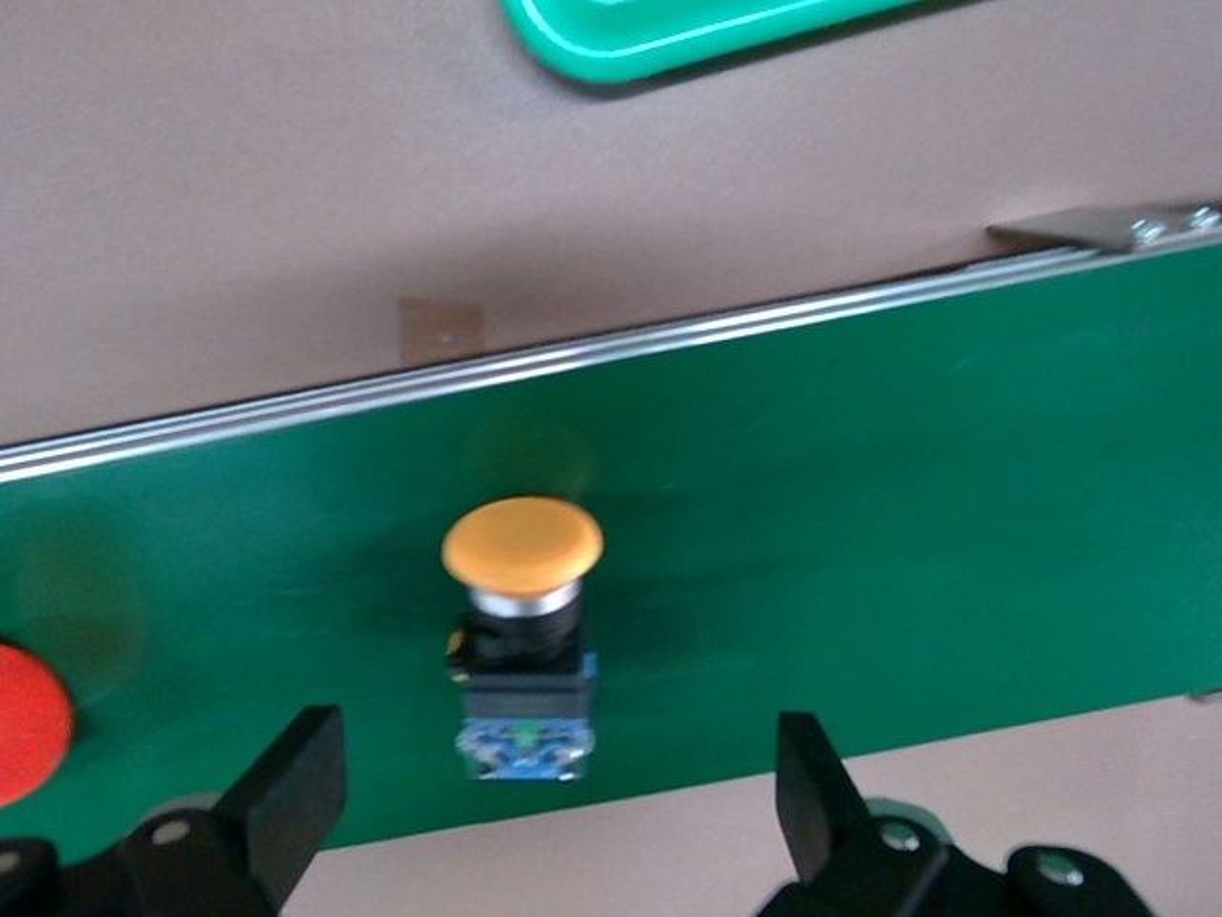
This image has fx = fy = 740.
Estimate the camera's range to the yellow button seen at column 524, row 545. About 7 inches
